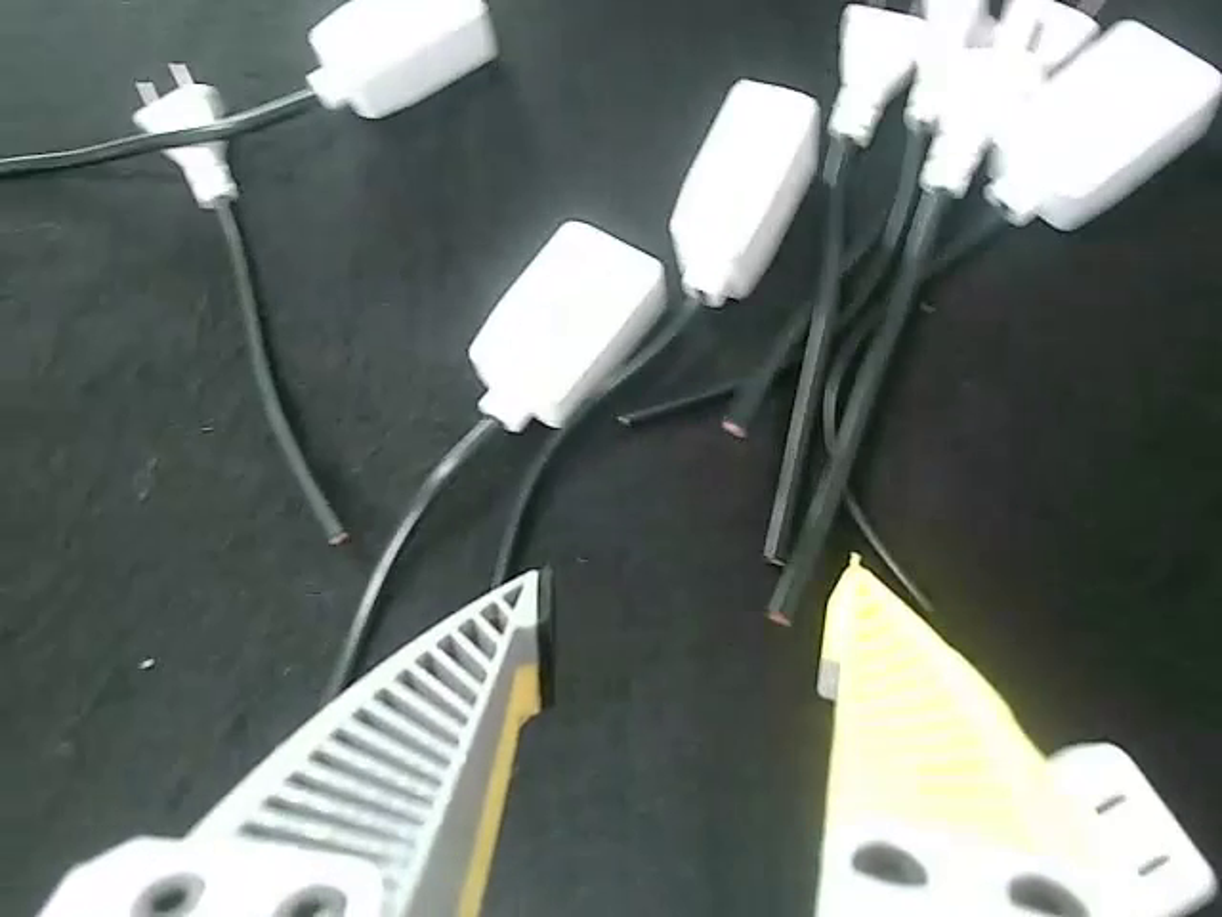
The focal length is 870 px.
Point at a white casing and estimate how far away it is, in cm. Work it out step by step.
Position in the image: (757, 161)
Edge pixels: (691, 293), (793, 90)
Size in pixels = sqrt((793 - 691)^2 + (293 - 90)^2) = 227 px
Actual size: about 5.3 cm
Depth = focal length * actual size / size in pixels = 870 * 5.3 / 227 = 20.3 cm
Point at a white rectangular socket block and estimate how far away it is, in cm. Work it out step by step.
Position in the image: (583, 304)
Edge pixels: (491, 416), (629, 247)
Size in pixels = sqrt((629 - 491)^2 + (416 - 247)^2) = 218 px
Actual size: about 5.2 cm
Depth = focal length * actual size / size in pixels = 870 * 5.2 / 218 = 20.8 cm
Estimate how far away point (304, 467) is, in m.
0.211
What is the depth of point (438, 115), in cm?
24.6
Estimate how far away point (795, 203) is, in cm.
22.1
